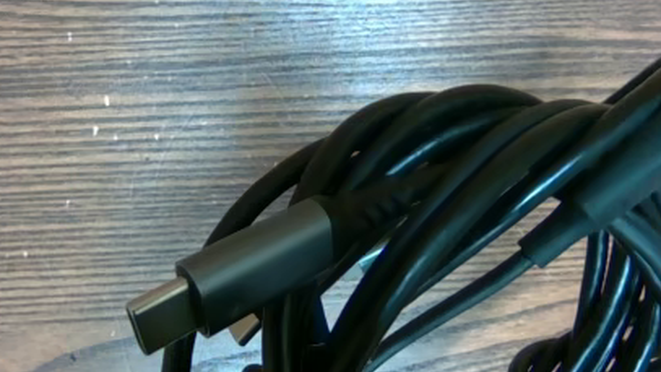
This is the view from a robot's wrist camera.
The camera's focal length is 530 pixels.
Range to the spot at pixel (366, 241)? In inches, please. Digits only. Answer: 3.7
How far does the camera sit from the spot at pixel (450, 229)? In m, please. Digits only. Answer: 0.088
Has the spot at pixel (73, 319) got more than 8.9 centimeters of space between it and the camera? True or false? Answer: true
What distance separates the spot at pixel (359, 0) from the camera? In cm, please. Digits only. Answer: 17.8
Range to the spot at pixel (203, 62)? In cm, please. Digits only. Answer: 17.7
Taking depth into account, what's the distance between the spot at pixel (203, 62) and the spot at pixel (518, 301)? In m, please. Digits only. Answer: 0.146
